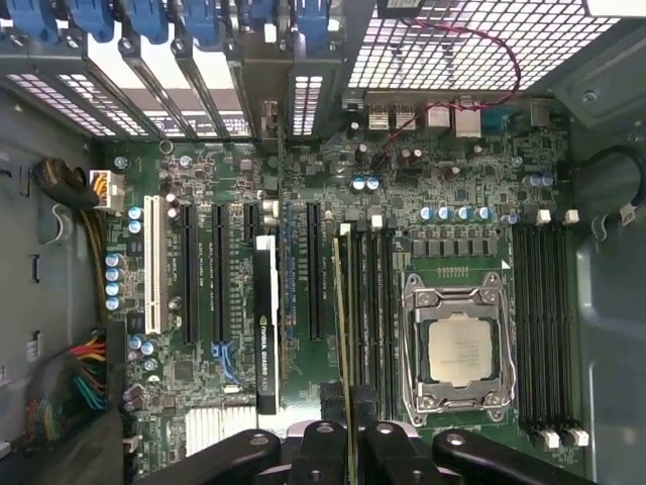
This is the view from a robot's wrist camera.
Between the processor socket seen at (460, 349) and the surface at (642, 213), what's the distance? 13 cm
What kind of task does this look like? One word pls Assembly
Is the surface at (309, 45) nearer than 12 cm to the camera or not? True or false? False
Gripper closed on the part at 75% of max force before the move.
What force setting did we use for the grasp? 75% of max
How far does the processor socket seen at (460, 349) lie from the point of view of this shot? 27 cm
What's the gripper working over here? A green motherboard inside an open computer case.
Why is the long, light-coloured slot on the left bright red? It's not red, it's off-white.
Depth order question: does the surface at (511, 434) come after the surface at (642, 213) going away from the camera? True or false? True
